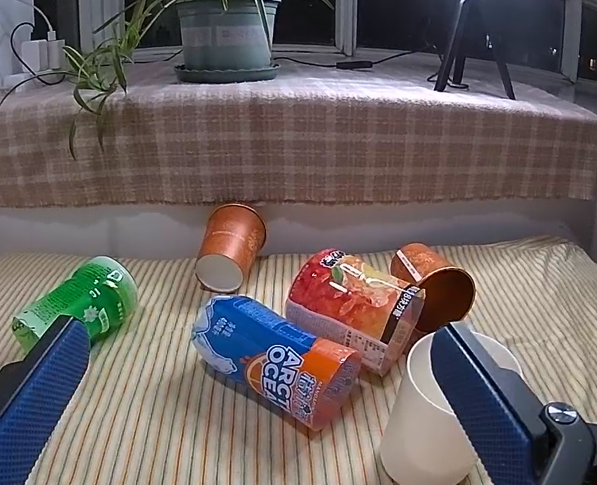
* **line length the blue-orange cup at <275, 369> to the orange cup at <232, 244>:** 17.3 cm.
* **the orange cup at <232, 244> depth from viewpoint:** 41.7 cm.
* **d(the surface at <348, 147>, the red cup at <353, 312>):** 22.3 cm.
